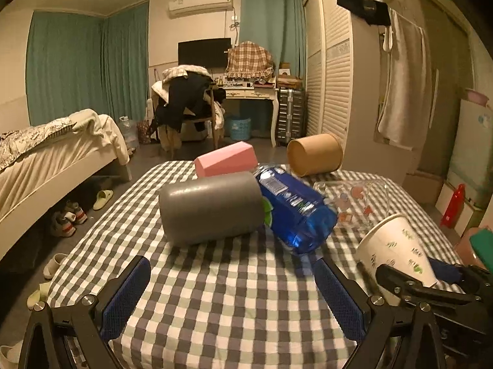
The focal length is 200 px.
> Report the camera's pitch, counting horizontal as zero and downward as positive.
Approx. 26 deg.
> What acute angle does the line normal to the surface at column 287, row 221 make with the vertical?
Approx. 71 deg.
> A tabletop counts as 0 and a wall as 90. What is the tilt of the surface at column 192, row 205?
Approx. 50 deg.
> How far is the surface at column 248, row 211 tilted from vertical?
Approx. 10 deg.
